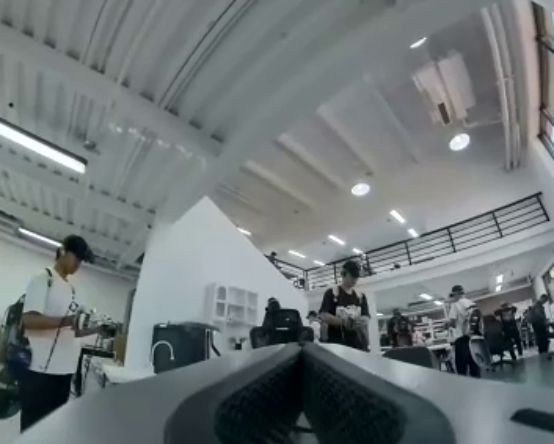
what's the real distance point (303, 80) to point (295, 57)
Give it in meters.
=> 0.196 meters.
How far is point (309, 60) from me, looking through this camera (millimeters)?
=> 1502 millimeters.
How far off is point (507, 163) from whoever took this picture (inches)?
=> 180.6 inches.
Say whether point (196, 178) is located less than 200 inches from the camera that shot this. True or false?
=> True.
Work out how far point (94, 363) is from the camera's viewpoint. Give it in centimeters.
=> 211.3 centimeters.
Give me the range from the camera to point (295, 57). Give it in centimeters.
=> 148.7 centimeters.
